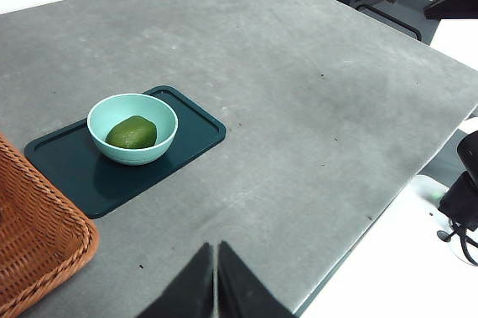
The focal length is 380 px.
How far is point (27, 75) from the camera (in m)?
0.637
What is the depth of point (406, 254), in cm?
50.6
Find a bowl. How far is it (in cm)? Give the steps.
Location: (117, 107)
Edge pixels: (88, 129), (176, 129)
Apparent size = 176 - 88 = 88 px
Actual size ~ 11.6 cm
Distance from the camera = focal length * actual size / apparent size = 380 * 11.6 / 88 = 50.1 cm
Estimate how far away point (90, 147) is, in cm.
54.3
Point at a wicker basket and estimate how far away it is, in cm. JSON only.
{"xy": [44, 240], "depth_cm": 42.6}
